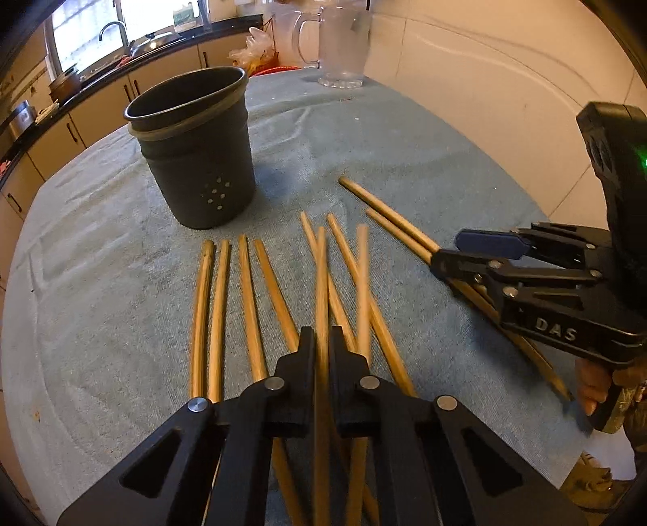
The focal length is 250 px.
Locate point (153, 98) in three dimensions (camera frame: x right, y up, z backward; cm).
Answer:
(-11.6, 11.8, -11.0)

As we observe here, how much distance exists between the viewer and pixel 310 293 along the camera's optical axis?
151 millimetres

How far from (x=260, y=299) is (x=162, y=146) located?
108 mm

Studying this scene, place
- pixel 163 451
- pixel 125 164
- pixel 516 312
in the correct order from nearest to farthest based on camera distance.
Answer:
1. pixel 163 451
2. pixel 516 312
3. pixel 125 164

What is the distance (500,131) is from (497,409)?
0.43 m

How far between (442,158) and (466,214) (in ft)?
0.28

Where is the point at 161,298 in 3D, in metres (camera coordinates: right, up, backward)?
(-0.108, -0.020, -0.142)

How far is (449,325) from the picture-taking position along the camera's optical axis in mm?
142

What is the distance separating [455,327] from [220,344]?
0.478 feet

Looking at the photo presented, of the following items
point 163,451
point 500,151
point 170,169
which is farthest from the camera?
point 500,151

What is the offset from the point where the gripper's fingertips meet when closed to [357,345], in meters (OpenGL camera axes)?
(0.020, -0.008, -0.004)

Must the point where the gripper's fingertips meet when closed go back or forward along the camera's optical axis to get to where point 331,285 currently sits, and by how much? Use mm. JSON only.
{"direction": "forward", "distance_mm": 21}

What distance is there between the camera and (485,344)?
135 millimetres

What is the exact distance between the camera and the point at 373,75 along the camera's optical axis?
19.36 inches

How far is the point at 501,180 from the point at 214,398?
34.8 centimetres

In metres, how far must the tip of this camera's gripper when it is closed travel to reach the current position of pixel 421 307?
0.07

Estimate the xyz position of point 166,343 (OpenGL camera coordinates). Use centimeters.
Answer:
(-9.7, -4.6, -12.8)

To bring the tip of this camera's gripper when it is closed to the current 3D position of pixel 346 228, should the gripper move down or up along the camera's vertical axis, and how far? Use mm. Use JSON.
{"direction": "up", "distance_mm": 64}

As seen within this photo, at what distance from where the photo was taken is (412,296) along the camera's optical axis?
5.97 inches

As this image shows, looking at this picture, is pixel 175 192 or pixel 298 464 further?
pixel 175 192

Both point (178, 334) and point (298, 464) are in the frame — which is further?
point (178, 334)

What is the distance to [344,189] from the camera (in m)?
0.20

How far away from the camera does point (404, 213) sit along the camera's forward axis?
0.612 ft

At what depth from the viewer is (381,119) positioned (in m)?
0.27

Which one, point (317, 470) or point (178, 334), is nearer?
point (317, 470)

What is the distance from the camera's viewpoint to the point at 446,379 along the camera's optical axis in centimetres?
12.5

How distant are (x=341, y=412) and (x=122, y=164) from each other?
35.2 cm
